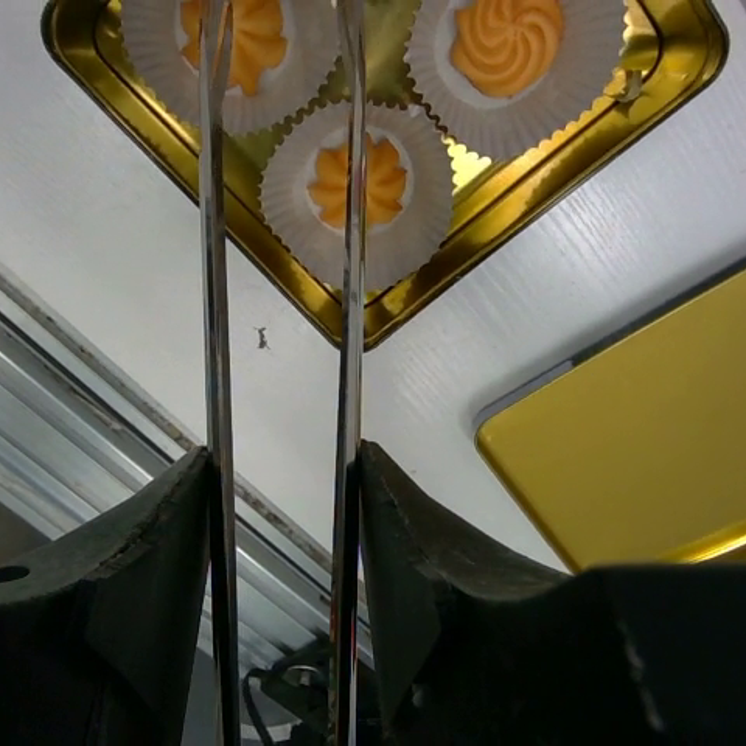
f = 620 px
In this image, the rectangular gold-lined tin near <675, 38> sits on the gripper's right.
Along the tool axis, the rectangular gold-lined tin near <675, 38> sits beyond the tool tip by 15.7cm.
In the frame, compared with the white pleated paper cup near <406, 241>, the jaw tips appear lower.
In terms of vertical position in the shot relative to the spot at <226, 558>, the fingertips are further up.
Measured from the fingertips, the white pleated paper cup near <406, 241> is 14.5cm away.
